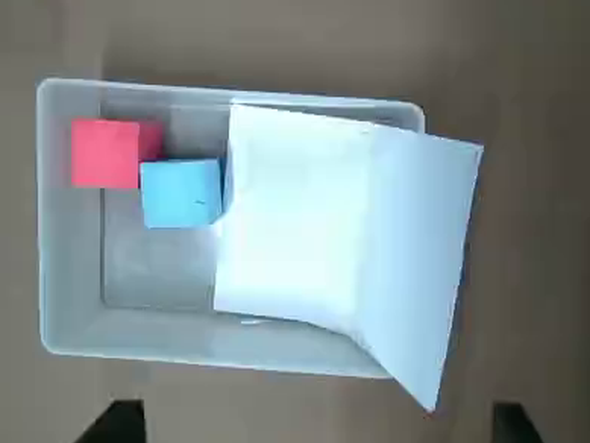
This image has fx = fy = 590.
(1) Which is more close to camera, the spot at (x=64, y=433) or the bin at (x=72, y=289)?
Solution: the bin at (x=72, y=289)
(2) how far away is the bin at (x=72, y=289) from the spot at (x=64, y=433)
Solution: 19.9 centimetres
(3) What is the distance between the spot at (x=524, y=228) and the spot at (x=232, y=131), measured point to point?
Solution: 31.1 centimetres
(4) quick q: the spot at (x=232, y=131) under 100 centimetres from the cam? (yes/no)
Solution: yes
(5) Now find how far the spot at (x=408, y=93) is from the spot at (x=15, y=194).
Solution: 41.5 centimetres
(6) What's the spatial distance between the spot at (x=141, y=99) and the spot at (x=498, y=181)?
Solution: 36.6 centimetres
